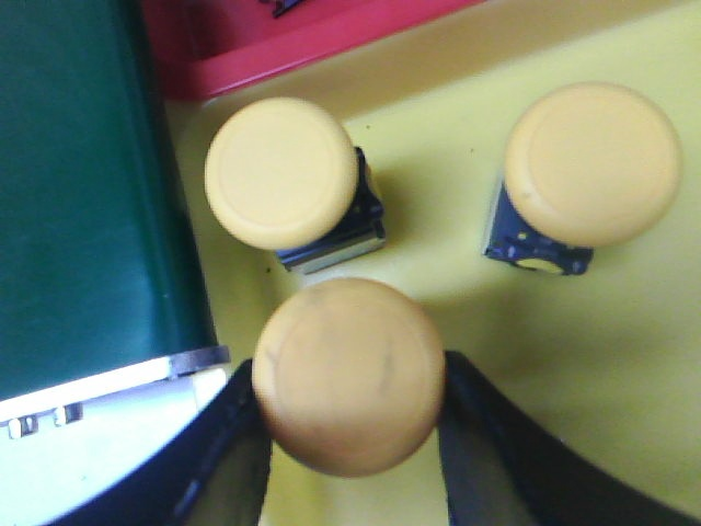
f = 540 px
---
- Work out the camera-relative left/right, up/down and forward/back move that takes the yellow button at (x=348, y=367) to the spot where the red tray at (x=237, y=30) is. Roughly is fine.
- Left 2 inches, up 4 inches, forward 5 inches
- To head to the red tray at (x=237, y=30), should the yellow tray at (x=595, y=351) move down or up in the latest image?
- Up
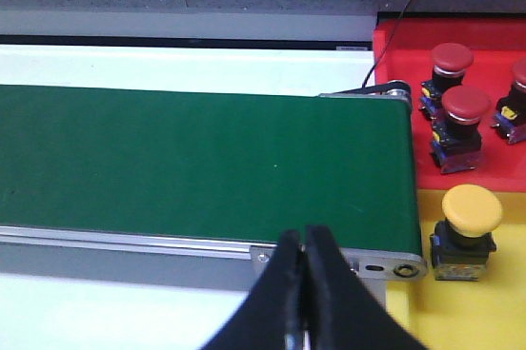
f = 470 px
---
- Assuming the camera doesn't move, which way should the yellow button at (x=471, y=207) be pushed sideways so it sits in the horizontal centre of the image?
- Left
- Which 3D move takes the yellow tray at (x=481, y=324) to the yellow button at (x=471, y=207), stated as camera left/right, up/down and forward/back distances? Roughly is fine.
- Left 1 inch, up 3 inches, back 1 inch
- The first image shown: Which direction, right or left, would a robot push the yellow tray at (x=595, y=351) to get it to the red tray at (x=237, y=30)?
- Left
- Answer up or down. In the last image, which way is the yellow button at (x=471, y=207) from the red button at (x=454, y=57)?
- Down
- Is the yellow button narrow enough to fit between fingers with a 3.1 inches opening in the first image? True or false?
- True
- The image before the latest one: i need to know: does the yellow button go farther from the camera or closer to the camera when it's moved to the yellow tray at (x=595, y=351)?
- Farther
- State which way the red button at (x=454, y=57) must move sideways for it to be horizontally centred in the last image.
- Left
